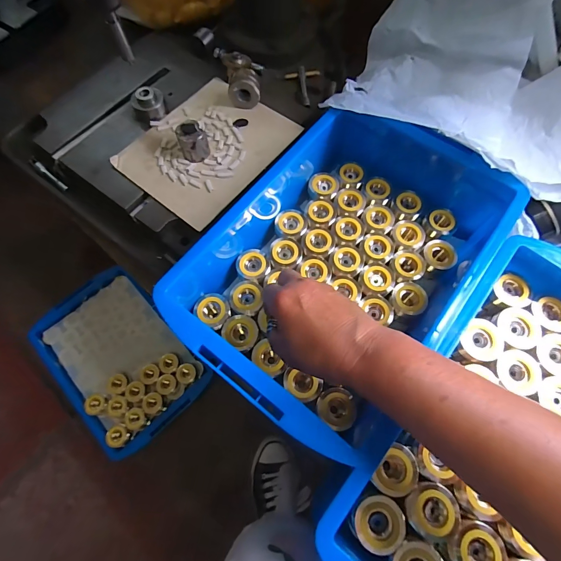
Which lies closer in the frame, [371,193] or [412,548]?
[412,548]

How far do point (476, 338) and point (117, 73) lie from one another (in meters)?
0.578

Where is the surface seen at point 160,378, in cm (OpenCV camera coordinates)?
(-23.6, 19.3, 64.5)

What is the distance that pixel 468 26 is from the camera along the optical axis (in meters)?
0.408

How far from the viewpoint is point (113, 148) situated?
0.421 m

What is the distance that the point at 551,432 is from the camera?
0.189 meters

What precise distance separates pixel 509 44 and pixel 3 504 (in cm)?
116.7

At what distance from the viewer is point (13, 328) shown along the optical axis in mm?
808

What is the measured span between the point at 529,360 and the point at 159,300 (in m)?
0.353

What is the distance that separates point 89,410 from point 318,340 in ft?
1.911

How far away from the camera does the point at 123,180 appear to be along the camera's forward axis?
400 mm

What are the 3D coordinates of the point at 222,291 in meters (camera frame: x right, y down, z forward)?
(-0.072, 0.014, 0.408)

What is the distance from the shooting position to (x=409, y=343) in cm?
23.5

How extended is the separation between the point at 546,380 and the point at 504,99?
320 mm

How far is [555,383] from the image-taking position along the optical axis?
0.309m

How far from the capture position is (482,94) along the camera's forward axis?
405 millimetres

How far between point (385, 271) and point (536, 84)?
1.003 feet

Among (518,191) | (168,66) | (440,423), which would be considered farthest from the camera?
(168,66)

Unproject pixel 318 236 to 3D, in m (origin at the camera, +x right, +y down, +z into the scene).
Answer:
(0.047, -0.054, 0.404)

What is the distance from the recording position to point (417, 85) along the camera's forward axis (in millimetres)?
442

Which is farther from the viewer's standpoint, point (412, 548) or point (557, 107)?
point (557, 107)

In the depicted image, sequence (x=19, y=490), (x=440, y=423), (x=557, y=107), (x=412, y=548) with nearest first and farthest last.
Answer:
(x=440, y=423)
(x=412, y=548)
(x=557, y=107)
(x=19, y=490)

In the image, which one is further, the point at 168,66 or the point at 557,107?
the point at 168,66
